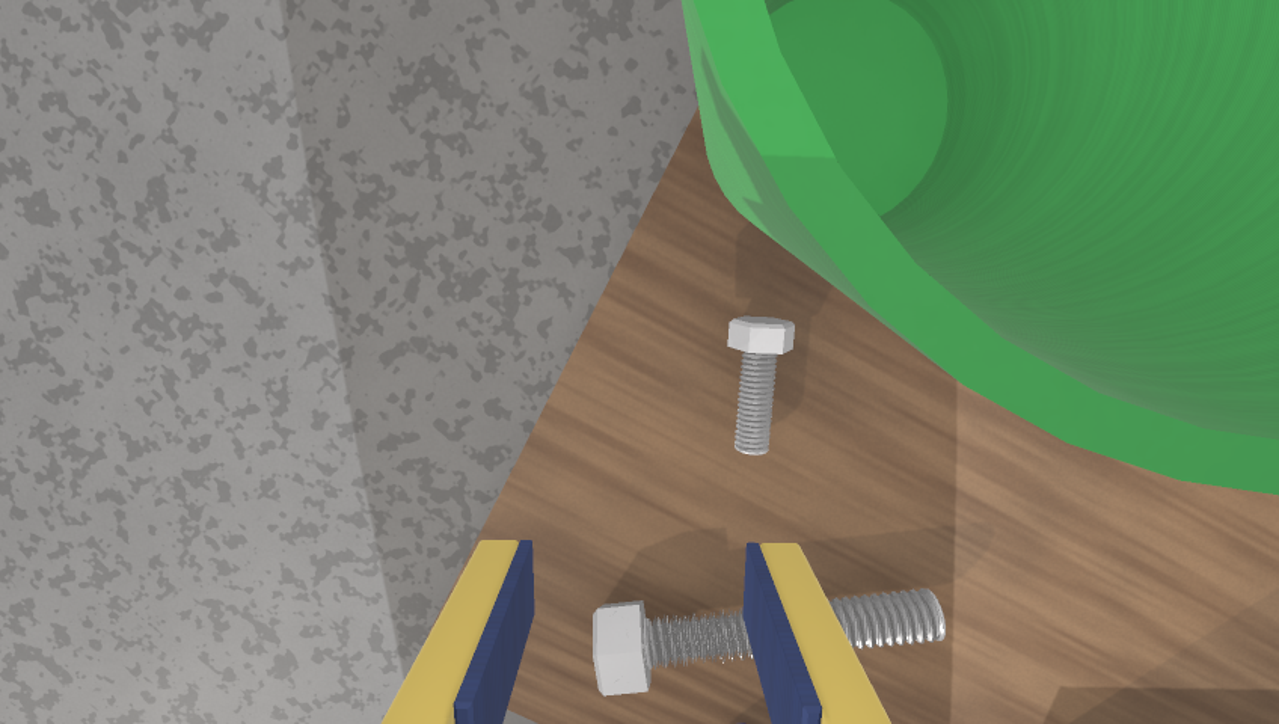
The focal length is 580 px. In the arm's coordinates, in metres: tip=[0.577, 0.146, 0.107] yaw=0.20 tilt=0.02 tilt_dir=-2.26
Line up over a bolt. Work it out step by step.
Bolt: at (647, 644)
Going straight down, the gripper lands at: (643, 476)
Offset right in the image ~ 0.002 m
Offset up in the image ~ -0.037 m
Image right, in the arm's axes = (cos(yaw), sin(yaw)) = (cos(0.20), sin(0.20)) = (0.980, 0.199)
Image up, in the arm's axes = (-sin(yaw), cos(yaw)) = (-0.199, 0.980)
Move = offset right * image right + offset up * image up = 0.002 * (0.980, 0.199) + (-0.037) * (-0.199, 0.980) = (0.009, -0.036) m
Goal = tip + move = (0.577, 0.146) + (0.009, -0.036) = (0.586, 0.110) m
Distance to move = sqrt(0.009**2 + (-0.036)**2) = 0.037 m
Lined up before moving (within 0.02 m)? 0.037 >= 0.02, so no
